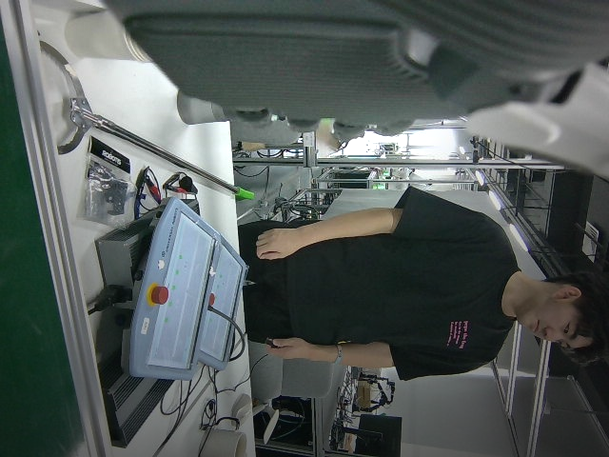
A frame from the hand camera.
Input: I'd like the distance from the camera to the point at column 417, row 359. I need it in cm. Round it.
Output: 124 centimetres
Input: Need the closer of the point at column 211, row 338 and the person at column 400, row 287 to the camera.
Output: the point at column 211, row 338
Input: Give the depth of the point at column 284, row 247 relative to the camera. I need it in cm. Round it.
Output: 117 centimetres
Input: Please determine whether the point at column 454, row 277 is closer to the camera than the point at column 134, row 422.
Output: nope
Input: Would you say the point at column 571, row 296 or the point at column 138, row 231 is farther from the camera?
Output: the point at column 571, row 296
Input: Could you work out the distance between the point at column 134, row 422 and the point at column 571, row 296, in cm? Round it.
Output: 100 centimetres
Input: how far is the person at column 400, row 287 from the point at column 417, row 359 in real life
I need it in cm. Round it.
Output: 23 centimetres
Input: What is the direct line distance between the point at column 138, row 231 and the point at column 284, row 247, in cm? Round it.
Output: 48 centimetres
